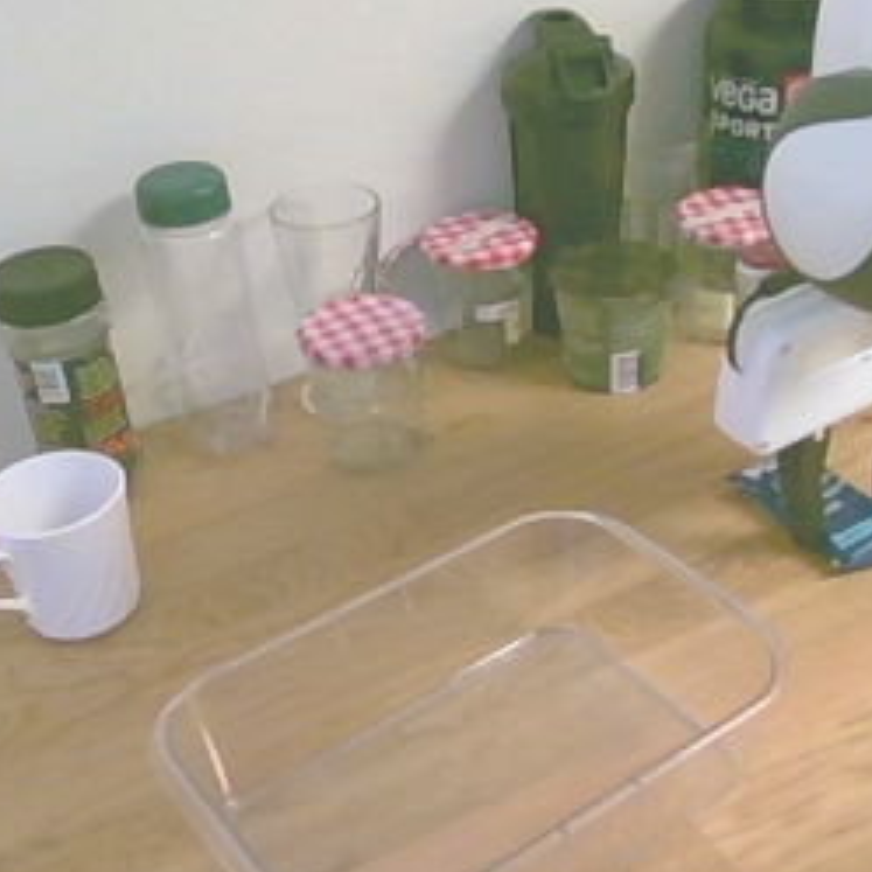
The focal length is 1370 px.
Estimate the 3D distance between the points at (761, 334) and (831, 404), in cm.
7.0
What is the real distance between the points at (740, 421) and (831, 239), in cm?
17.3
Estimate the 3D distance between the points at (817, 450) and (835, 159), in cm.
24.6
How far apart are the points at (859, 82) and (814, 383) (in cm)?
21.0
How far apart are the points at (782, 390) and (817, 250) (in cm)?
15.2
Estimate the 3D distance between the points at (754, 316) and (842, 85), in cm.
16.2
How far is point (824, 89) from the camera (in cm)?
55.0
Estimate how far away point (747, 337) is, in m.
0.69
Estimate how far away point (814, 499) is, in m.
0.78
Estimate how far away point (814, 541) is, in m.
0.80
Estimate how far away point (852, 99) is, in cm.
53.2
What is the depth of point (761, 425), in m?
0.71
